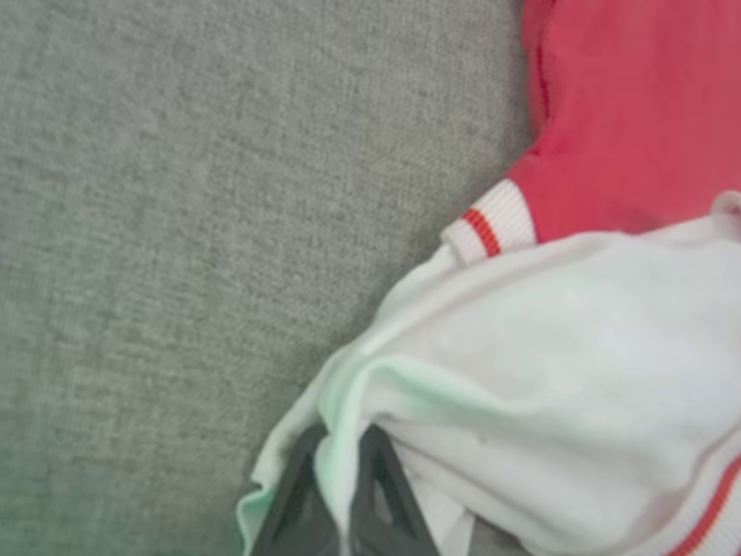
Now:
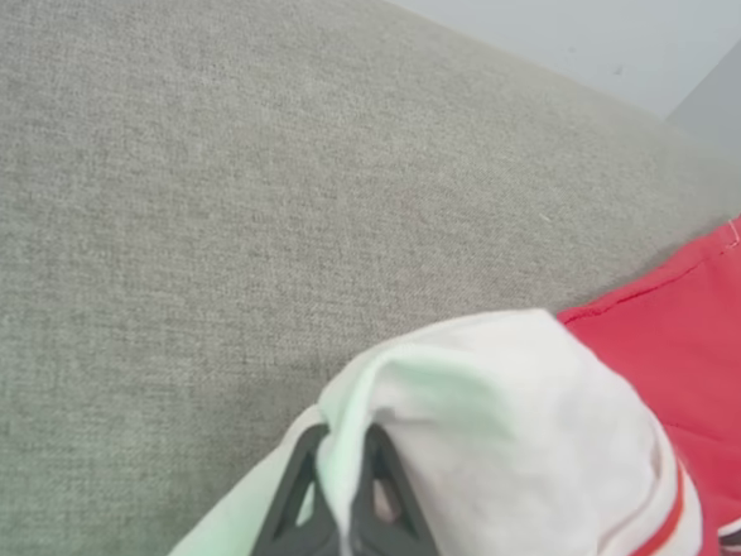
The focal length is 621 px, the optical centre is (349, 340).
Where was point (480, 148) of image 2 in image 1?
out of view
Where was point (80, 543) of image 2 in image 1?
[337, 24]
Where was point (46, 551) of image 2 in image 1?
[307, 17]
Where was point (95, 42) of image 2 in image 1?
out of view
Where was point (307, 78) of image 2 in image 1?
out of view
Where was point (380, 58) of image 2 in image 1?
out of view
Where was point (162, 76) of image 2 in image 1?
out of view
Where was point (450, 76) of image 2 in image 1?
out of view
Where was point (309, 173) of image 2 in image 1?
out of view
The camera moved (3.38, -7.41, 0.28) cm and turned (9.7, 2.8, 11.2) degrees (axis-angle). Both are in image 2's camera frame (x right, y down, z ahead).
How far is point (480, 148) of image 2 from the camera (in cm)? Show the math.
Match in image 1: out of view, so can't triangulate
Depth ≈ 24.9 cm
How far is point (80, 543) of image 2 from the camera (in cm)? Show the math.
Match in image 1: (337, 24)
Lens distortion: small
Corrected for the turn = (337, 24) rotated by (-9.7, -2.8, -11.2) degrees = (261, 156)
Shift in y = 156 − 543 = -387 px
Pixels from centre = 156 − 340 = -184 px
Depth = (focal length × move down − pixels from centre × move ahead) ÷ shift = (621 × (-7.41) − (-184) × 0.28) ÷ (-387) = (-4601.61 − (-51.52)) ÷ (-387) = -4550.09 ÷ (-387) = 11.8 cm
